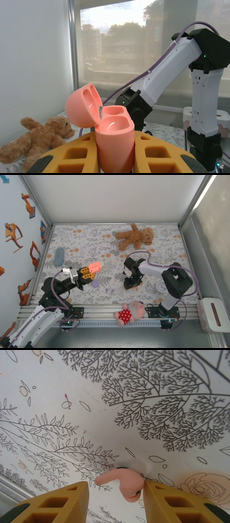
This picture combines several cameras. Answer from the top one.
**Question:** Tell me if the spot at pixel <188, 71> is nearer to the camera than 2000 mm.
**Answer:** yes

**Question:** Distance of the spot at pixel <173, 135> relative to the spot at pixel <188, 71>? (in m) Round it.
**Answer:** Looks like 0.35 m.

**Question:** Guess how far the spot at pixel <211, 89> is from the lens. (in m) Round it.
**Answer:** It's about 0.37 m away.

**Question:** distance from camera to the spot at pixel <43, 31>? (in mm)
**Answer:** About 780 mm from the camera.

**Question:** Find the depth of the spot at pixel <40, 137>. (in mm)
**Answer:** Close to 537 mm.

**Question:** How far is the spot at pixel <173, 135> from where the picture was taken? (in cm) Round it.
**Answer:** 66 cm, roughly.

